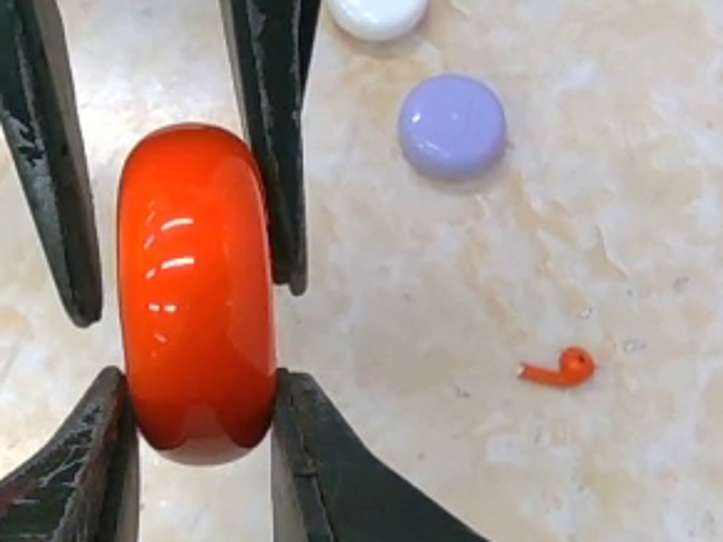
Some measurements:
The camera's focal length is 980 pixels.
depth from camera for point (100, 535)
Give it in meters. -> 0.094 meters
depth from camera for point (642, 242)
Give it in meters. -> 0.469 meters
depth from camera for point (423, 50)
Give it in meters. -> 0.486 meters
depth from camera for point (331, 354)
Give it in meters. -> 0.441 meters
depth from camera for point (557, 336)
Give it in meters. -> 0.453 meters
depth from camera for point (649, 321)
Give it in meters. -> 0.459 meters
